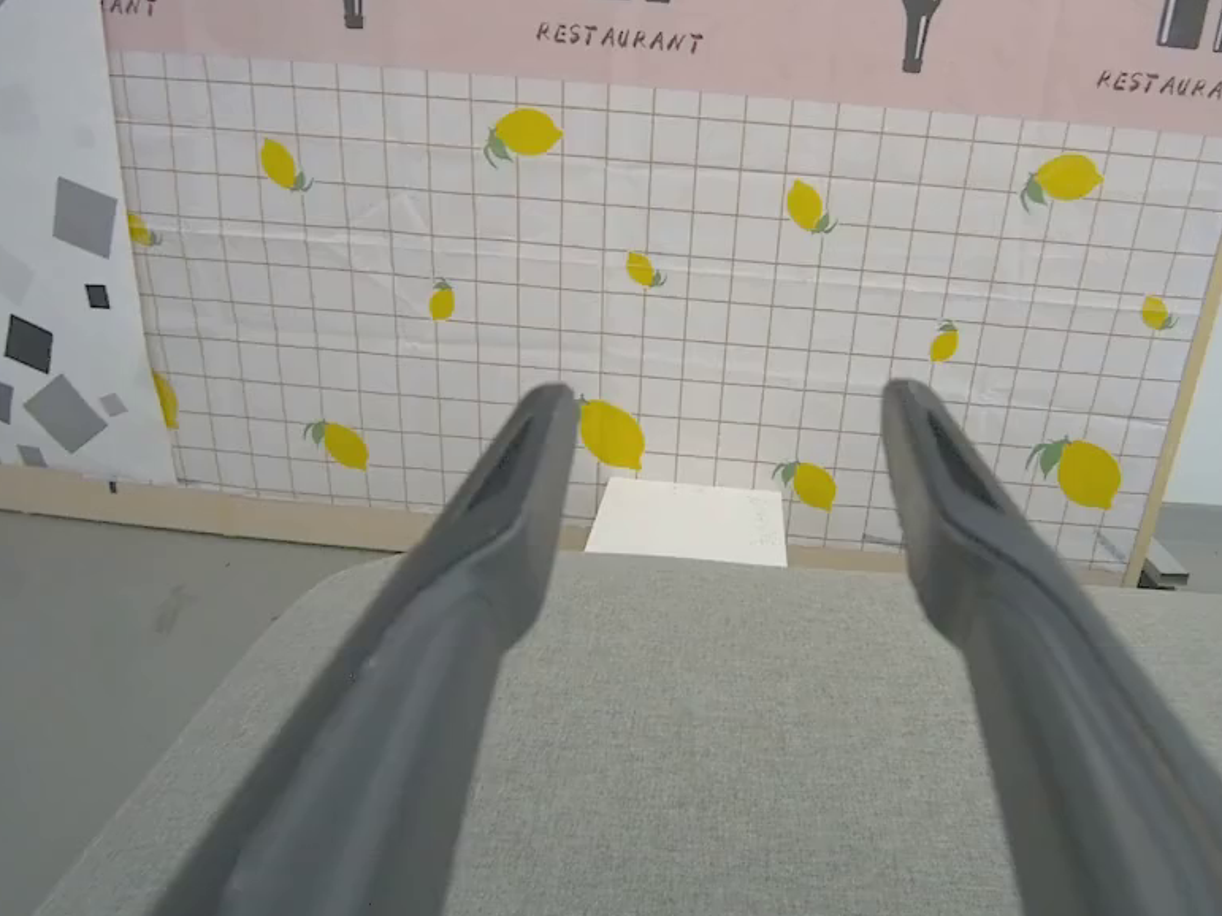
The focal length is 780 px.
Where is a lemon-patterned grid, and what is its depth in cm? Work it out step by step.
Pixel: (744, 354)
Endpoints: (138, 261), (1184, 355)
Apparent size = √((1184 − 138)² + (355 − 261)²) = 1050 px
Real size ≈ 126.3 cm
Distance from the camera = focal length × real size ÷ apparent size = 780 × 126.3 ÷ 1050 = 93.8 cm
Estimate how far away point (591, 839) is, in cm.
29.1
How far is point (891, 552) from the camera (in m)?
1.017
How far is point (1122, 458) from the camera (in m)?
0.957
